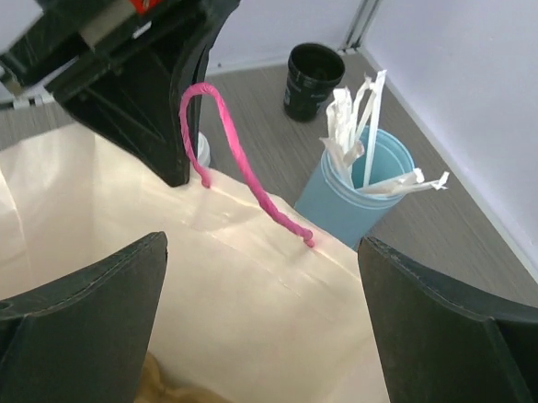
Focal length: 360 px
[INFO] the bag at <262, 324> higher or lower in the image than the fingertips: lower
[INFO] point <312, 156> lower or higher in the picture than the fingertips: higher
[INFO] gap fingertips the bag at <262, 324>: 13 centimetres
